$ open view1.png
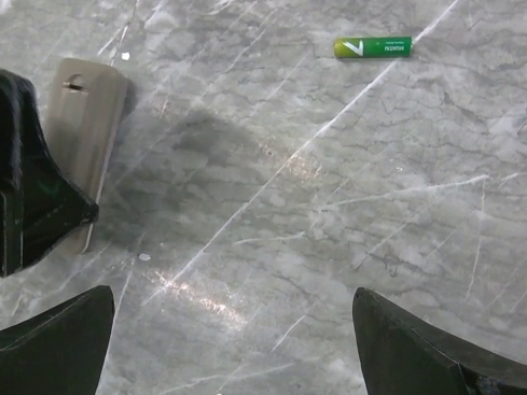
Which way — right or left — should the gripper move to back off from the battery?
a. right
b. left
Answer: b.
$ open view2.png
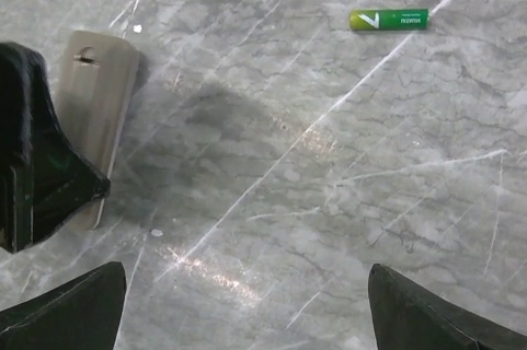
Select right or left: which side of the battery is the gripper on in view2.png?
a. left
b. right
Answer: a.
